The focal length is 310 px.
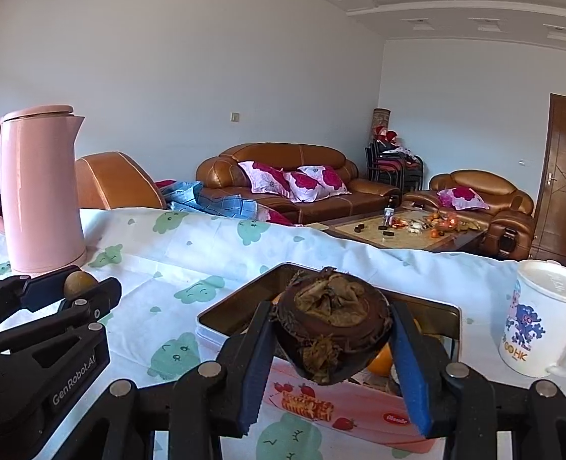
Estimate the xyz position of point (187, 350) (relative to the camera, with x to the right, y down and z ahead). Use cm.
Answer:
(-9.0, 10.8, 26.0)

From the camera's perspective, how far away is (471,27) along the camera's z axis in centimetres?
284.3

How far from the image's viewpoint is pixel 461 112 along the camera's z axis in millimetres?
3534

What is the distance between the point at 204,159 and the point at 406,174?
8.367 feet

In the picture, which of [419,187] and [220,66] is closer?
[220,66]

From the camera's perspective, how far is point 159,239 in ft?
1.407

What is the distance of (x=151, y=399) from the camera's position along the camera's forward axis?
0.069 meters

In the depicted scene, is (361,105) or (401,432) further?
(361,105)

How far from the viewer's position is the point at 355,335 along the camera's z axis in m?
0.096

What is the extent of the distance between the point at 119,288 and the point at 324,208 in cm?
247.7

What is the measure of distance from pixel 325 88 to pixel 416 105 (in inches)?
57.74

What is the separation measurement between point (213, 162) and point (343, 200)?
1.266 meters

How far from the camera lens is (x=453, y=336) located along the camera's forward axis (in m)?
0.264

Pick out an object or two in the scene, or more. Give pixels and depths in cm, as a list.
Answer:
- dark dried fruit (334, 329): 9.8 cm

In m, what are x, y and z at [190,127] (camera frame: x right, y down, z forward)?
(-0.858, -0.914, 2.634)

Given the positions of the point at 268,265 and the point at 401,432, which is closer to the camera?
the point at 401,432

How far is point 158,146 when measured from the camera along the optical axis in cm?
247.1

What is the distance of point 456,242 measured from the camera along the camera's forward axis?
1.697 meters
